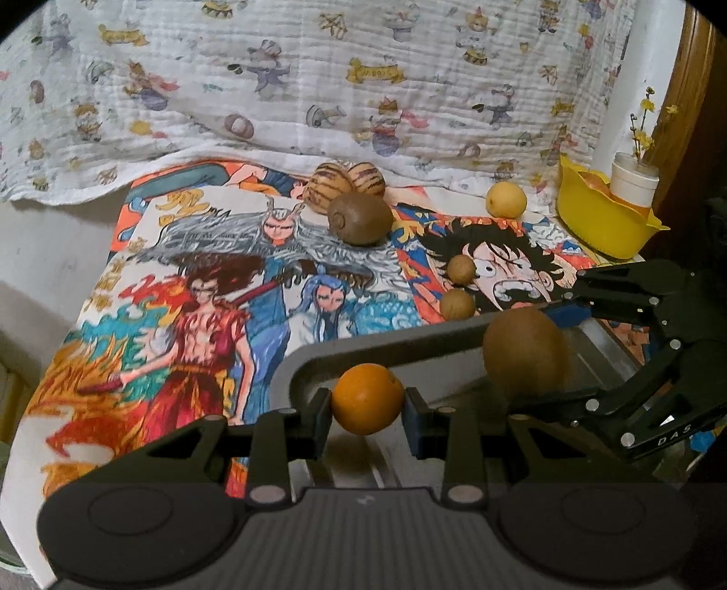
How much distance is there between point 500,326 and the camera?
7.04 inches

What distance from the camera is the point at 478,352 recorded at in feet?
0.794

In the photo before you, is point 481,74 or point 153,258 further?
point 481,74

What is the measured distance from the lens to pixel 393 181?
0.419 meters

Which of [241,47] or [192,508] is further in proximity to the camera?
[241,47]

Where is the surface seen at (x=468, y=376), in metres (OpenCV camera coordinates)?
(0.071, 0.043, 0.224)

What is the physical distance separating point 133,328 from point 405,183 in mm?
371

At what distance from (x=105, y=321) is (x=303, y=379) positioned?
140 millimetres

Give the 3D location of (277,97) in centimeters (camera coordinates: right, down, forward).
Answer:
(-10.1, -24.8, 31.6)

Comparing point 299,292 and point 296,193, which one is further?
point 296,193

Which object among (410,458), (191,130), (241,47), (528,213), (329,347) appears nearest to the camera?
(410,458)

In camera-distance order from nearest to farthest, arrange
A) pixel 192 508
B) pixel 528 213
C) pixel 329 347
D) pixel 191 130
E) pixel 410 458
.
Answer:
pixel 192 508, pixel 410 458, pixel 329 347, pixel 191 130, pixel 528 213

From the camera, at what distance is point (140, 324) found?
0.599 ft

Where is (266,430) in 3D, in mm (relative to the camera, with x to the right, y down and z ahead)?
(-30, 35, 93)

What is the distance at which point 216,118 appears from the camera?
1.031 feet

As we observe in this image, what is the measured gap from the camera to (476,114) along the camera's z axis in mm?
381

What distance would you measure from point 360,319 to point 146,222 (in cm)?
22.4

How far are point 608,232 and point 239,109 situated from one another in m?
0.527

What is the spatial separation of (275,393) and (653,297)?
0.777ft

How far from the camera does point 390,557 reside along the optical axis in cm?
4.1

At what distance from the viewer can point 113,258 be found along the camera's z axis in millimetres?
212

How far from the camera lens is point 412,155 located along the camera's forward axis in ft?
1.352

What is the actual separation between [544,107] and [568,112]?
6.3cm
